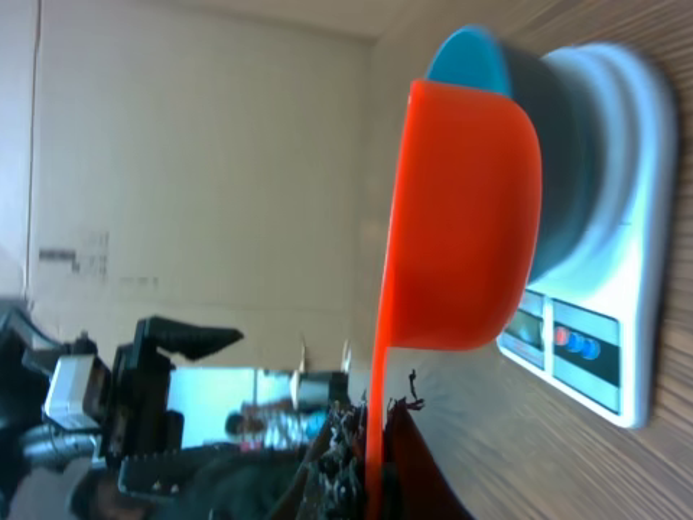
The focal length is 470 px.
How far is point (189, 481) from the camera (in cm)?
35.6
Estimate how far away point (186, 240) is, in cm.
101.2
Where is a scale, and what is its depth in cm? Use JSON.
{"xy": [578, 337], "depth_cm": 28.8}
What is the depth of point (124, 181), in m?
0.946
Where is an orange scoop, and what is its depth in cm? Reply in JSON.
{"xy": [465, 214], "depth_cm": 9.3}
